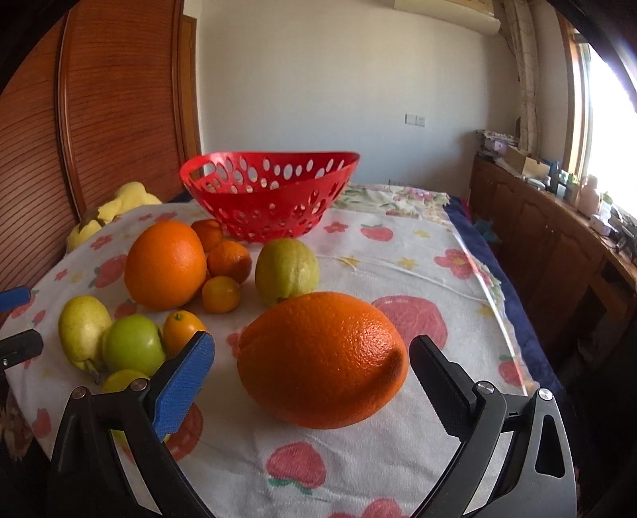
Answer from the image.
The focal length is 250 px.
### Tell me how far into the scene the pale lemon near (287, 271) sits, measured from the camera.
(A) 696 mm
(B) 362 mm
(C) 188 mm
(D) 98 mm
(C) 188 mm

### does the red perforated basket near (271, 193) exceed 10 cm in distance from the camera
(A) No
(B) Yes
(B) Yes

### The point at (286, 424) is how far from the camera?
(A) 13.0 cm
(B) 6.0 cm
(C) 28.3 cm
(A) 13.0 cm

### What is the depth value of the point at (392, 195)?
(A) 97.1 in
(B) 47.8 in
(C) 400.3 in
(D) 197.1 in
(B) 47.8 in

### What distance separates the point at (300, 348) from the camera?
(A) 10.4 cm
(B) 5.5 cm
(A) 10.4 cm

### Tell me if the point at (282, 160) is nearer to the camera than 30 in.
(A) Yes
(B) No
(A) Yes

